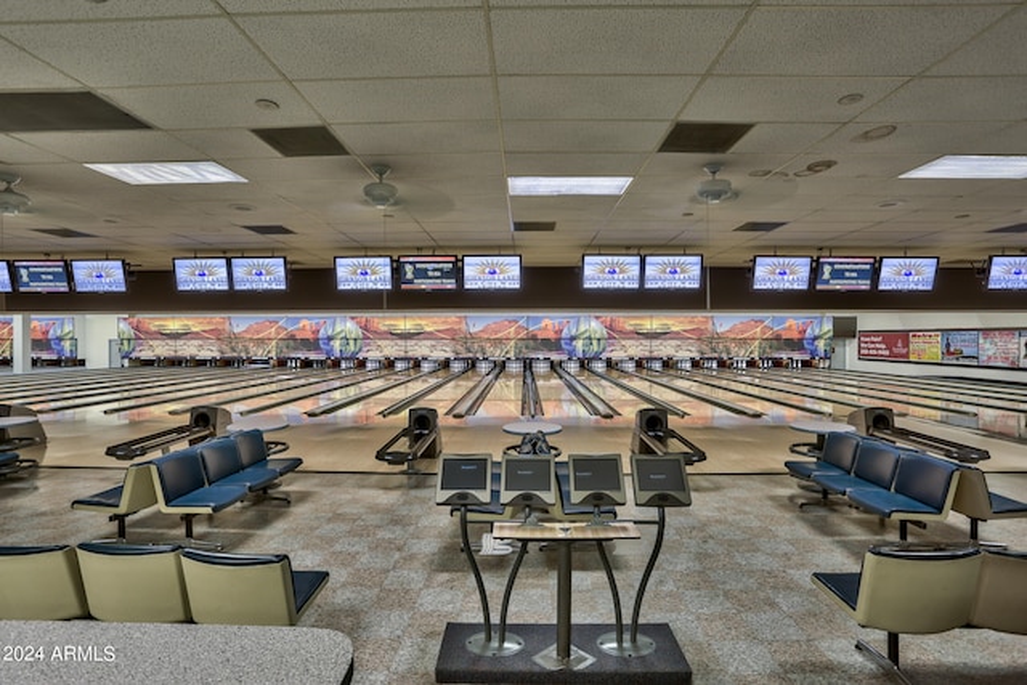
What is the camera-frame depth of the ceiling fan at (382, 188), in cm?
402.7
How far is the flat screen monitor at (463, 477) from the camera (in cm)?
210.3
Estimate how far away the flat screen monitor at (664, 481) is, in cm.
209.2
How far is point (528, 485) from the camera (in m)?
2.07
